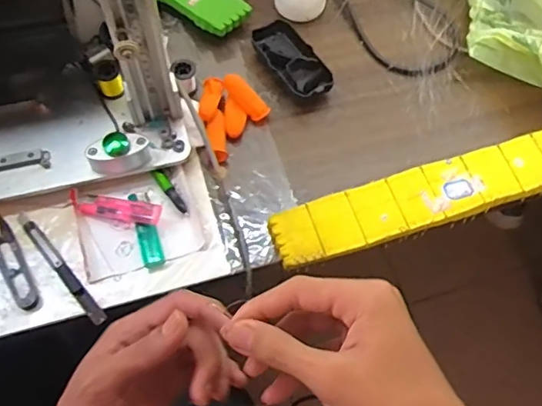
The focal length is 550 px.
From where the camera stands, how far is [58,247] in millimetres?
533

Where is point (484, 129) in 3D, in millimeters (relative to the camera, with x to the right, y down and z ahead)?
(238, -82, 601)

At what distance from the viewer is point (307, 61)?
61.7 centimetres

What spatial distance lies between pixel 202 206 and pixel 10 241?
0.599 feet

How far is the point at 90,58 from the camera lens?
1.946 feet

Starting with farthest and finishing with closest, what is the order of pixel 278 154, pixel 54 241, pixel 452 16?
pixel 452 16 > pixel 278 154 > pixel 54 241

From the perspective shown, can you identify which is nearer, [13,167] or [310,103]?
[13,167]

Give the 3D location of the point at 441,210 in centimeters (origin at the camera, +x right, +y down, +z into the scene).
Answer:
(17.1, 0.7, 54.4)

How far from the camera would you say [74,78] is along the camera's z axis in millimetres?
592

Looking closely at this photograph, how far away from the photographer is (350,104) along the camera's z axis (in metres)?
0.62

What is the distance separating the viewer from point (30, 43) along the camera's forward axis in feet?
1.75

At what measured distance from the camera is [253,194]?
57.7 cm

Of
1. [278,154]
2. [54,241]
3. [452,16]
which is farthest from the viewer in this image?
[452,16]

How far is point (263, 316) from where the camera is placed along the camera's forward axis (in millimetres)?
295

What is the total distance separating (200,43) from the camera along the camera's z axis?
0.66 meters

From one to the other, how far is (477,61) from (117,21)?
40.6 centimetres

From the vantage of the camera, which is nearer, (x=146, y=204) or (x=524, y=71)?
(x=146, y=204)

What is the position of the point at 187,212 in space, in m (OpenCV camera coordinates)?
(-0.082, 0.010, 0.549)

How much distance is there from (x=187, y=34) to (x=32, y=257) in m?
0.31

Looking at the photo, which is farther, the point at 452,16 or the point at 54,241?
the point at 452,16

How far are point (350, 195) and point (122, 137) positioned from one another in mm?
229

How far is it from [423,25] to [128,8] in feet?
1.24

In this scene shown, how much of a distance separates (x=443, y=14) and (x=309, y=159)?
26.1 cm
